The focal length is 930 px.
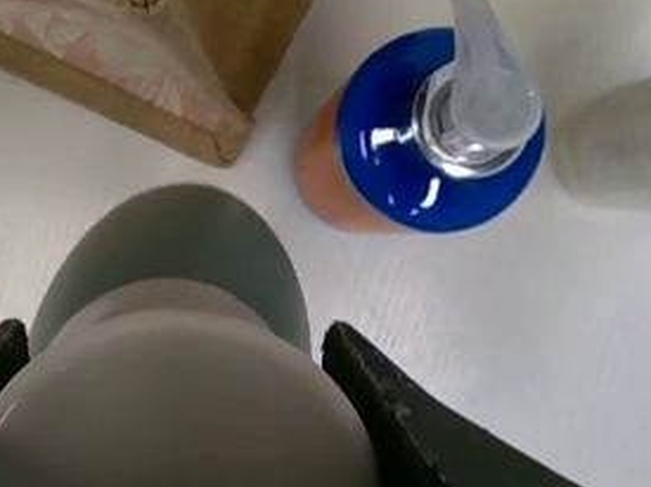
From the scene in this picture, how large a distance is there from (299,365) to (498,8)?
1.048ft

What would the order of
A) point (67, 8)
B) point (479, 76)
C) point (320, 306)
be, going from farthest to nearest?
point (320, 306) → point (479, 76) → point (67, 8)

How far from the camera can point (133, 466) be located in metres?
0.095

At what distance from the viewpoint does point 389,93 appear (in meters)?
0.240

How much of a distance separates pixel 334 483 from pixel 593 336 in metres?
0.316

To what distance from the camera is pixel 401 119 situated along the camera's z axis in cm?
23.6

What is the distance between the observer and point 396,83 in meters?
0.240

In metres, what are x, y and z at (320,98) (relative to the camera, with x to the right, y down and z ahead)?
(-0.003, -0.060, 0.384)

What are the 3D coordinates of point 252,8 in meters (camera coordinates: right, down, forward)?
(-0.029, -0.091, 0.355)

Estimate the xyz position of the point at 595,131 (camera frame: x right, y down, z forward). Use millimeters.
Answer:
(99, -42, 361)

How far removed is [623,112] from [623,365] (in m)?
0.112

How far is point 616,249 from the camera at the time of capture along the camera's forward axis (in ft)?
1.307

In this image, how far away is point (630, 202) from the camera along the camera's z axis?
1.163ft

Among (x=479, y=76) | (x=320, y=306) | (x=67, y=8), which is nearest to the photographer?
(x=67, y=8)

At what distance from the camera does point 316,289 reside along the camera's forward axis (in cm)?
38.4

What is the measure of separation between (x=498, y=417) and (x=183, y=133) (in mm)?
173

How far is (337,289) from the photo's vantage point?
385 millimetres

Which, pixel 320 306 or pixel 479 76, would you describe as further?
pixel 320 306

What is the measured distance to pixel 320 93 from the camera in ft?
1.259

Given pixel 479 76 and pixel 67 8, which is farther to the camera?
pixel 479 76

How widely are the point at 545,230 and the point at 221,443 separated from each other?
31.5 cm
